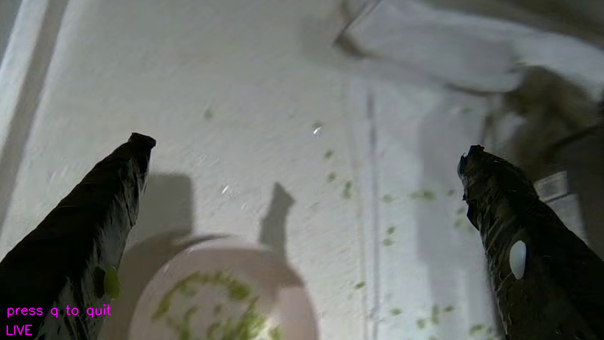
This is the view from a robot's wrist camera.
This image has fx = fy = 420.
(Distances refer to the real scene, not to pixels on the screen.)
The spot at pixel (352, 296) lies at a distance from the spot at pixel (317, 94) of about 7.7 in.
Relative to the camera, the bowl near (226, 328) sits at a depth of 11.6 in.
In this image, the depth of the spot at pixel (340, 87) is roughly 17.1 in.
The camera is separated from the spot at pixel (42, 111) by 11.6 in.
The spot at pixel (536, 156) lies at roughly 19.2 in from the camera.
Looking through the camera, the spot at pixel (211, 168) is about 13.5 in away.
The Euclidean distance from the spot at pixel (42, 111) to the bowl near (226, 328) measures 8.3 in.
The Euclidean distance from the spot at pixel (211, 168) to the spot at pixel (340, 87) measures 6.6 in.
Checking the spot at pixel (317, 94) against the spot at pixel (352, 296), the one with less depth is the spot at pixel (352, 296).
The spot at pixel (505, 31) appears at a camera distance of 20.7 in.
